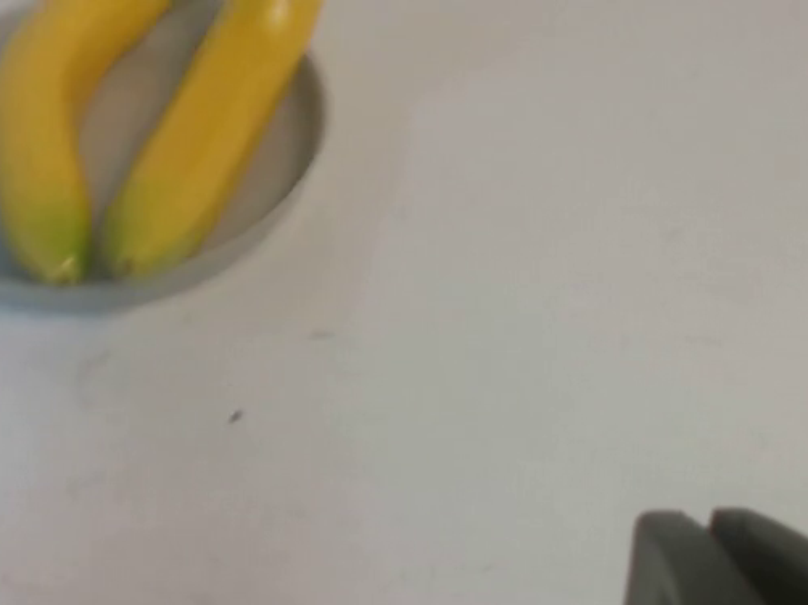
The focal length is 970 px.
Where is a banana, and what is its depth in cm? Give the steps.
Pixel: (184, 176)
Endpoints: (168, 109), (249, 155)
Size in the image = √((249 - 168)² + (155 - 109)²) = 93 px
Actual size ≈ 3.6 cm
Distance from the camera = focal length · actual size / size in the image = 970 · 3.6 / 93 = 37.5 cm
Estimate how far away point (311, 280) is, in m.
0.374
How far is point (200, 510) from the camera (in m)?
0.315
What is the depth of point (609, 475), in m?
0.323
